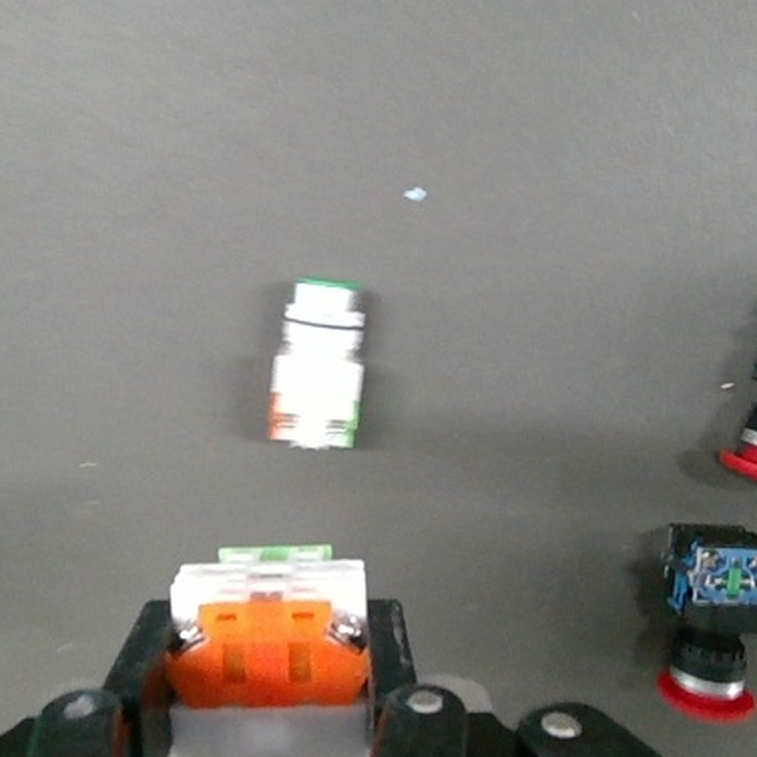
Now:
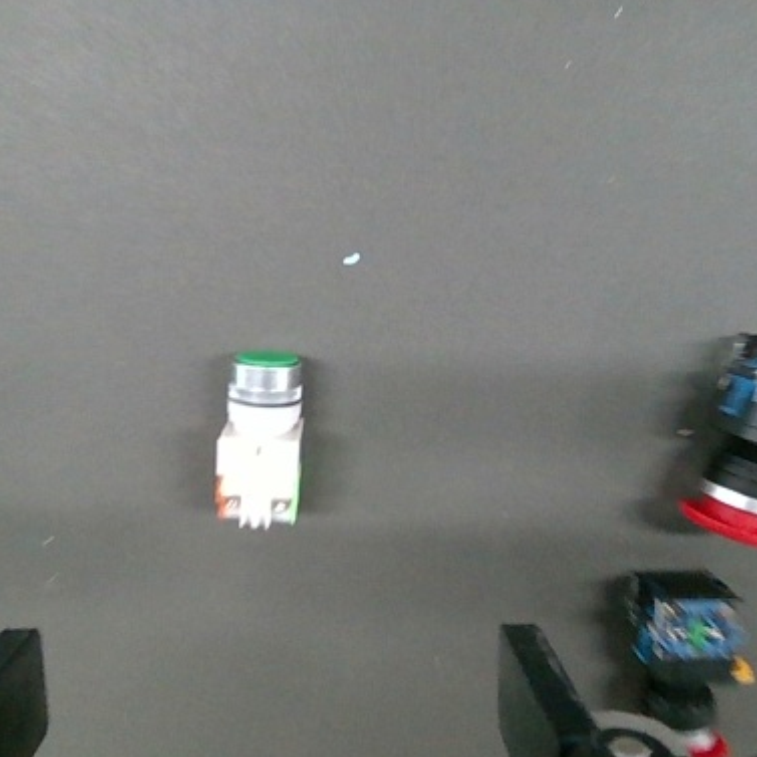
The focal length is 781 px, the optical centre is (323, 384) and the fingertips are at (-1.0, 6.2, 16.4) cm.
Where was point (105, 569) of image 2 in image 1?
[150, 494]
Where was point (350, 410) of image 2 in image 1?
[408, 344]
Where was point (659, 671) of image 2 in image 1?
[694, 619]
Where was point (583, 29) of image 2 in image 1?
out of view
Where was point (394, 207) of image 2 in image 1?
[460, 146]
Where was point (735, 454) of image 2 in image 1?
out of view
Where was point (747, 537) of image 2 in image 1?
out of view
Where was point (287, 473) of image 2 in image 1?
[346, 393]
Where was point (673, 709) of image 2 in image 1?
[707, 658]
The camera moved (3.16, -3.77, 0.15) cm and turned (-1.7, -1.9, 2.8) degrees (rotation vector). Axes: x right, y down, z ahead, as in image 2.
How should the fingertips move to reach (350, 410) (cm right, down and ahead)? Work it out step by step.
Match in image 1: (408, 344)
Lens distortion: small
Without the rotation = (408, 344) rotated by (1.7, 1.9, -2.8) degrees = (432, 316)
Parallax in y = 316 - 410 = -94 px
Pixels from centre = 316 - 384 = -68 px
Depth = (focal length × move down - pixels from centre × move ahead) / parallax = (781 × (-3.77) - (-68) × 0.15) / (-94) = (-2944.37 - (-10.2)) / (-94) = -2934.17 / (-94) = 31.2 cm
Right of the camera = (x - centre x) × depth / focal length = (350 - 323) × 31.2 / 781 = 1.1 cm
Down from the camera = (y - centre y) × depth / focal length = (410 - 384) × 31.2 / 781 = 1.0 cm
Offset = (right, down, depth) - fingertips = (1.1, 1.0, 31.2) - (-1.0, 6.2, 16.4) = (2.1, -5.2, 14.8) cm
Is that point where the fingertips would close? no
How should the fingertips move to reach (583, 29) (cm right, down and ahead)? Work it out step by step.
Match in image 1: out of view, so can't triangulate
Estimated depth ≈ 28.3 cm
Right of the camera ≈ 9.5 cm
Down from the camera ≈ -13.0 cm
Offset = (right, down, depth) - fingertips = (9.5, -13.0, 28.3) - (-1.0, 6.2, 16.4) = (10.5, -19.2, 11.9) cm
Is that point where the fingertips would close? no
